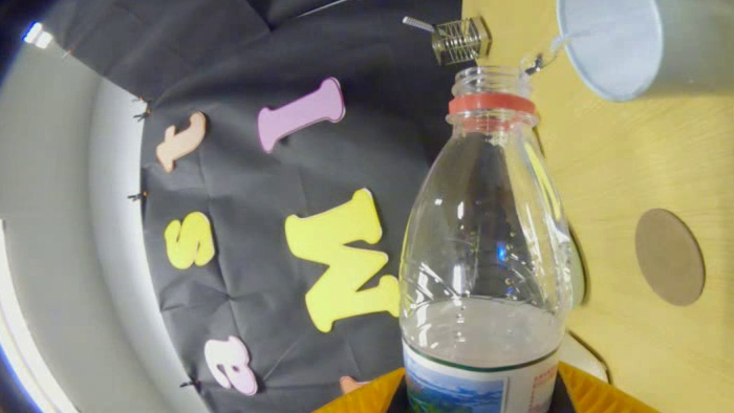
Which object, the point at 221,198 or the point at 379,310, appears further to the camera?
the point at 221,198

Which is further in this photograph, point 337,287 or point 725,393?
point 337,287

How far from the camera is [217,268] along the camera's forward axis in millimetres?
1006

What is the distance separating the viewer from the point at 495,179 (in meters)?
0.10

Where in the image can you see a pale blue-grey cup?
(674, 28)

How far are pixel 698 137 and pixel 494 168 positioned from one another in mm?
270

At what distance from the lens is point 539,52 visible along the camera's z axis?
0.47m

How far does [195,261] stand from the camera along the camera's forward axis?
3.438 ft

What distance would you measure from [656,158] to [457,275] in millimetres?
333

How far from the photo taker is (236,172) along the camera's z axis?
1003mm

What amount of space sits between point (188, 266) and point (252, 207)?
1.251ft

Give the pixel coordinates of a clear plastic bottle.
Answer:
(480, 259)

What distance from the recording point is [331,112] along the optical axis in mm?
900

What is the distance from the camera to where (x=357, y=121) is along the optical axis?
0.88m

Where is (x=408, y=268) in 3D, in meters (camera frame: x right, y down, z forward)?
(0.013, 0.023, 0.110)

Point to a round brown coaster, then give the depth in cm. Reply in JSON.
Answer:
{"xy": [669, 256], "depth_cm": 27.4}

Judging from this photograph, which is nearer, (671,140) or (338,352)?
(671,140)

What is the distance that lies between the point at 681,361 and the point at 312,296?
2.670 ft

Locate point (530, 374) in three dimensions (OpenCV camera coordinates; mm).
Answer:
(47, 61, 86)

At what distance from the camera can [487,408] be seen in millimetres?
86

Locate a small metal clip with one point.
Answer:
(460, 39)
